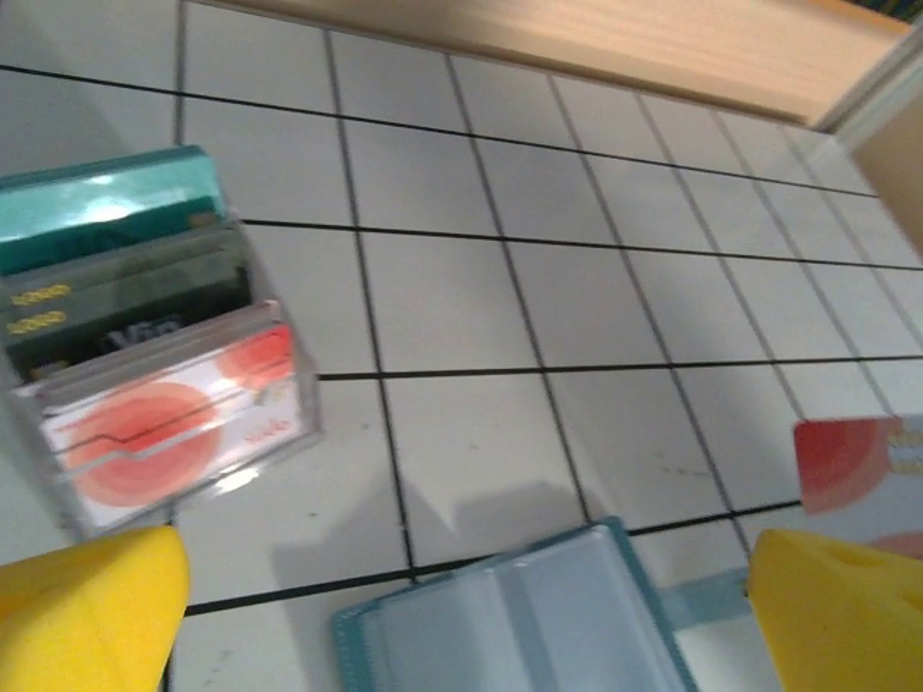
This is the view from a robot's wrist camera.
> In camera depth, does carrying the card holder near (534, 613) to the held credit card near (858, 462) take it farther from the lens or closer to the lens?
Closer.
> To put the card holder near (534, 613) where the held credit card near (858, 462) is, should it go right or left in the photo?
Right.
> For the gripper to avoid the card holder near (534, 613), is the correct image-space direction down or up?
Up.
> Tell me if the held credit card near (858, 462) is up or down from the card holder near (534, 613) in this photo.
Up.
